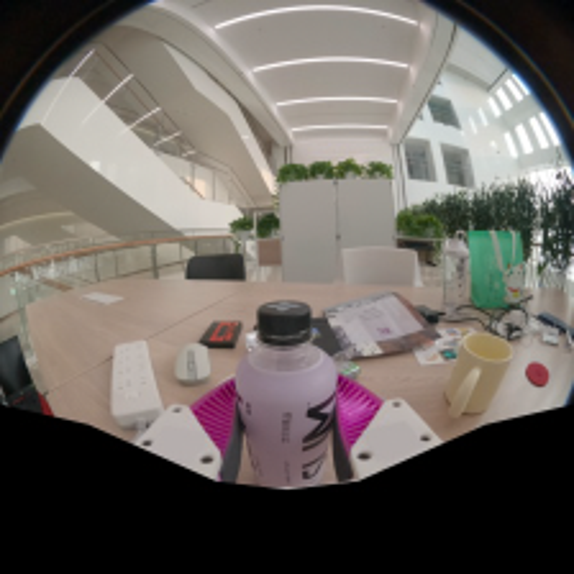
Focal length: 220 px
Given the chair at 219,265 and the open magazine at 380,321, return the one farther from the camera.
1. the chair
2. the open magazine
1.
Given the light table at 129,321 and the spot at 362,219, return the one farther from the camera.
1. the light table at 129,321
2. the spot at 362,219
2.
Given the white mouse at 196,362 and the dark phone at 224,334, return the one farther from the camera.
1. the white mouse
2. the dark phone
2.
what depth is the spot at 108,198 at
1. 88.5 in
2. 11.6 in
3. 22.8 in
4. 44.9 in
1.
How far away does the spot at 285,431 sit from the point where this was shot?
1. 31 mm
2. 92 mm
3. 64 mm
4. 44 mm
2.
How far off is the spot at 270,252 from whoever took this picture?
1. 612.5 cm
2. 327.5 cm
2.
